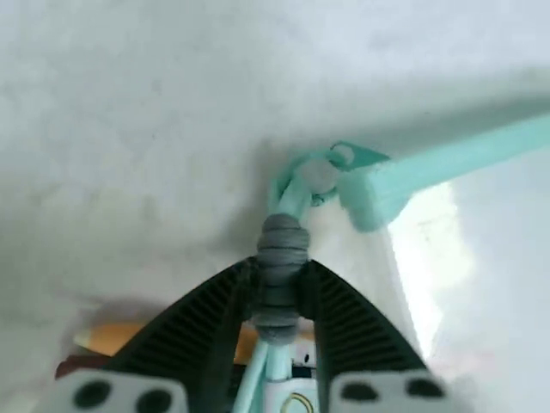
Q1. Which one is more distant from the lens: the spot at column 391, row 384 or the spot at column 511, row 276?
1: the spot at column 511, row 276
2: the spot at column 391, row 384
A1. 1

Q2. Could you estimate how much farther the spot at column 492, row 254 is from the camera than the spot at column 157, row 181?
A2. 0.028 m.

Q3. What's the z-distance of the spot at column 315, row 256 from the camera?
1: 0.160 m
2: 0.073 m
3: 0.108 m
4: 0.049 m
A3. 1

Q4. Roughly how far is the spot at column 391, row 384 from the spot at column 315, row 256 in the actual scene?
1: 0.083 m
2: 0.156 m
A4. 1

Q5. what's the real distance the spot at column 157, row 181 to the spot at column 352, row 78
1: 0.088 m
2: 0.049 m
3: 0.027 m
A5. 1

Q6. How far is the spot at column 498, row 384 from where the picture was taken?
1: 0.179 m
2: 0.113 m
A6. 1

Q7. Camera distance of the spot at column 352, row 78?
1: 0.160 m
2: 0.098 m
3: 0.261 m
4: 0.060 m
A7. 1

